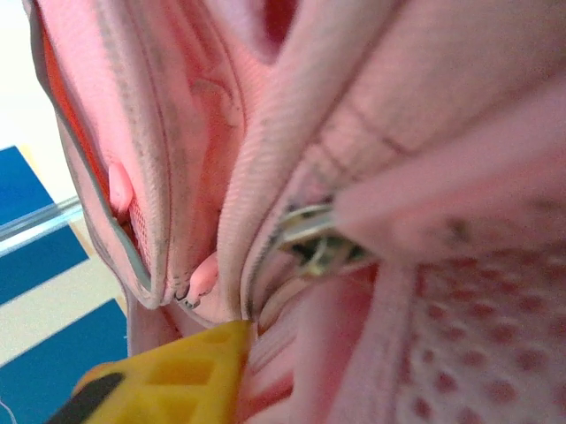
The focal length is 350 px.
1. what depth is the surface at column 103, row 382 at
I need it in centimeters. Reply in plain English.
The surface at column 103, row 382 sits 6.1 centimeters from the camera.
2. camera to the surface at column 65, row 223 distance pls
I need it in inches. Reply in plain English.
The surface at column 65, row 223 lies at roughly 31.6 inches from the camera.
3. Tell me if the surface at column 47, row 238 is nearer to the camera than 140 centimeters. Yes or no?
yes
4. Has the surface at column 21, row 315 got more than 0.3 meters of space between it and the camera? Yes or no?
yes
